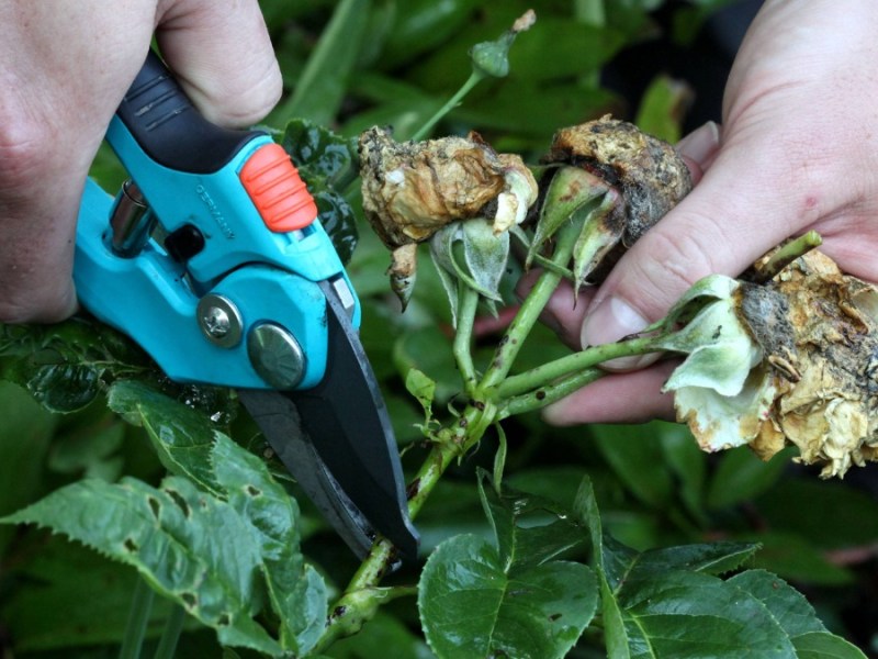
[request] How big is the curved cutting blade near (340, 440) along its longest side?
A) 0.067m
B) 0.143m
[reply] A
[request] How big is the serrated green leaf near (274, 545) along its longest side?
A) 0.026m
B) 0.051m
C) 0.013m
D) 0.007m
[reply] B
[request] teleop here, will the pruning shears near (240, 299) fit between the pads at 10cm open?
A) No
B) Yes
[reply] B
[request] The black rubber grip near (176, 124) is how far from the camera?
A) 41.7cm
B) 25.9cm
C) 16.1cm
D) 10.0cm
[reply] A
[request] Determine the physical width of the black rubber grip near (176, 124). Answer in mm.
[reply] 17mm
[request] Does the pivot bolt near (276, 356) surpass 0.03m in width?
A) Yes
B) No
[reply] B
